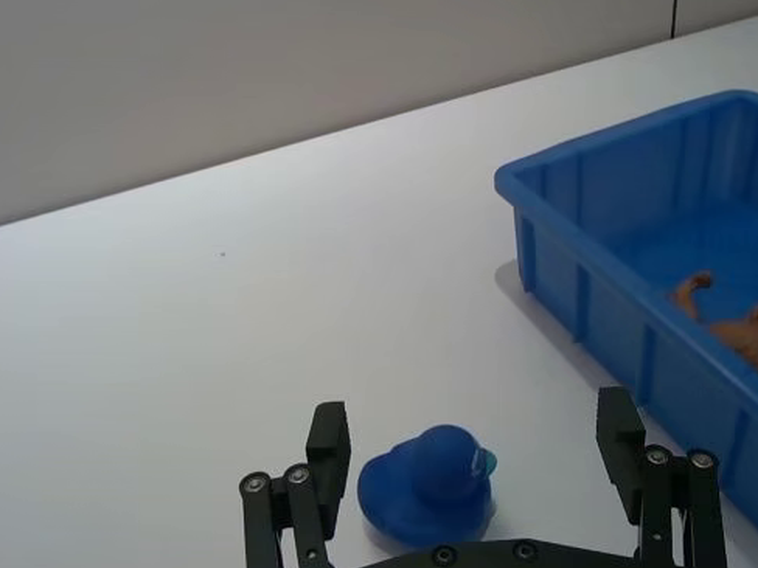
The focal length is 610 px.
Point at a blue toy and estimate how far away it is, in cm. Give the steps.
Pixel: (427, 483)
Opposite edges: (357, 498), (491, 476)
Apparent span = sqrt((491 - 357)**2 + (498 - 476)**2) = 136 px
Real span ~ 5.1 cm
Depth = focal length * real span / apparent span = 610 * 5.1 / 136 = 22.9 cm
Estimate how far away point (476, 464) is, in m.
0.216
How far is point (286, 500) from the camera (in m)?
0.156
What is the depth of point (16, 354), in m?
0.348
